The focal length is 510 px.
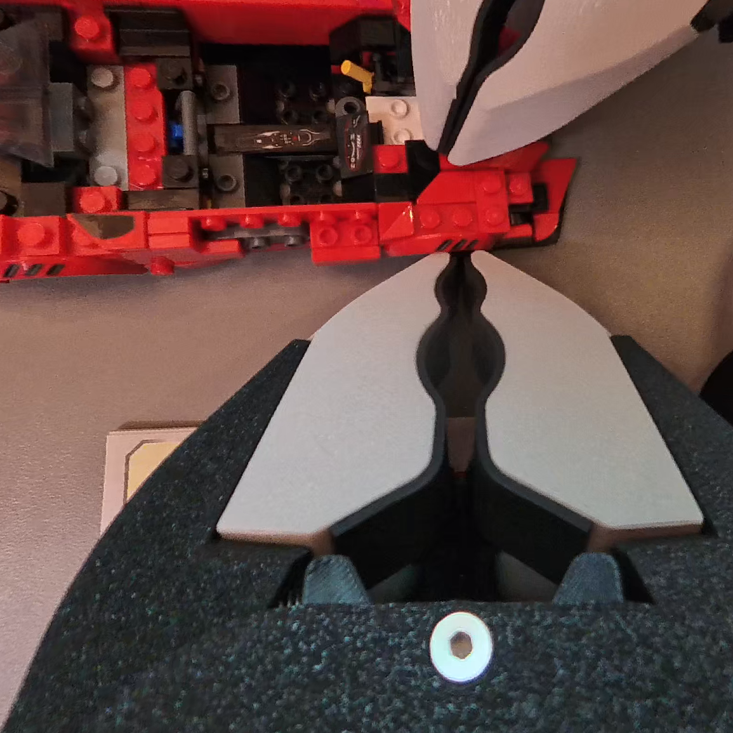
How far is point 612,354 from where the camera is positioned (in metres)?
0.085

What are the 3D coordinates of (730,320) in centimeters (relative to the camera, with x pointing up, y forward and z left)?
(1.4, 14.2, -11.6)

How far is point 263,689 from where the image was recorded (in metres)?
0.055

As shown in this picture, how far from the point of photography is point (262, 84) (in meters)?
0.135

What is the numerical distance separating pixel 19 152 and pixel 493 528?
0.114 m

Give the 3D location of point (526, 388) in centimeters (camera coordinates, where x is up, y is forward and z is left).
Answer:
(-0.3, 8.3, -2.8)

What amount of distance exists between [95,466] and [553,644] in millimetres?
122

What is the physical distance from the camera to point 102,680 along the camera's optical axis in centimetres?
6.3

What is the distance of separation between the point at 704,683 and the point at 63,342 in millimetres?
145

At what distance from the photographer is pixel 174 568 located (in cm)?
7.0

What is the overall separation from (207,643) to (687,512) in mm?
57

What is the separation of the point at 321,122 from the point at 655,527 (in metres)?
0.122

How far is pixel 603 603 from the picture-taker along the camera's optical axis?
5.6cm

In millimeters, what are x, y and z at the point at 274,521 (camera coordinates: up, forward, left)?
(-19, 72, 10)

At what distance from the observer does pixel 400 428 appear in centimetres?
8.1

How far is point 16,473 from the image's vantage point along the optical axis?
0.470 feet

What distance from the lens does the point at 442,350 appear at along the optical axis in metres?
0.101
